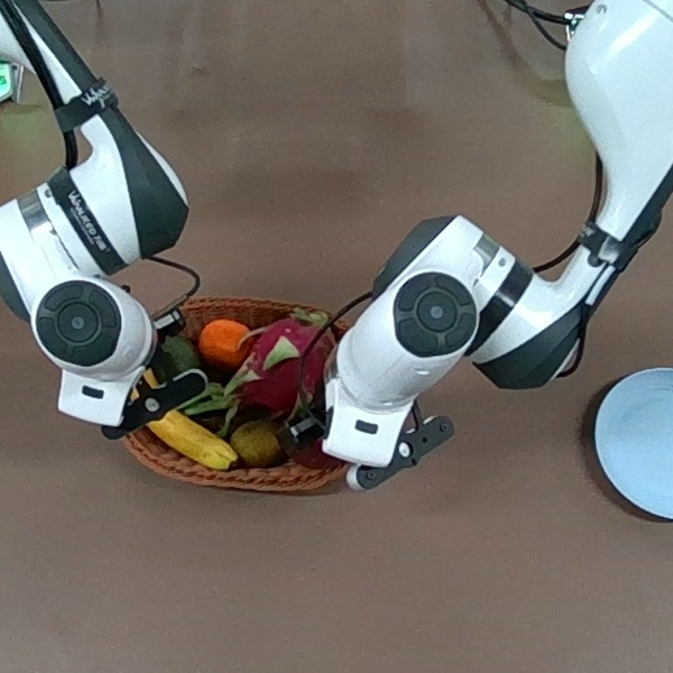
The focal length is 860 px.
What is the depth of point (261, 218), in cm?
123.3
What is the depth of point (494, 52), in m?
1.33
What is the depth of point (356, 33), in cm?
133.7
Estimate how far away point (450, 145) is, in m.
1.28
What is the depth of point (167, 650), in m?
1.03
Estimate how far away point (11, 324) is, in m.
1.18
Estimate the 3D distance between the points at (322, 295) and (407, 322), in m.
0.52
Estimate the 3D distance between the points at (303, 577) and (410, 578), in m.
0.13
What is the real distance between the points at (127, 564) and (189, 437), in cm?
17.5
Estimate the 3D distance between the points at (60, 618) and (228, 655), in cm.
20.9
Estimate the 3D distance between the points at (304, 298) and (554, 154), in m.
0.44
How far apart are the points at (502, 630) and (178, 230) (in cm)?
62.0
